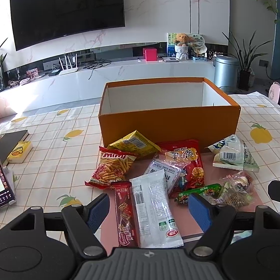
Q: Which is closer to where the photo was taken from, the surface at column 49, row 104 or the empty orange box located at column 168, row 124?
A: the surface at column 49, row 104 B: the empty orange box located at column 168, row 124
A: B
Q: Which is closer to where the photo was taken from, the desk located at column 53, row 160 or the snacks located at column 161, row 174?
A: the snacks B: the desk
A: A
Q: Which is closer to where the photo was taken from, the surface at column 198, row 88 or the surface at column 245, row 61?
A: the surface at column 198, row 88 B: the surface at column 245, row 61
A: A
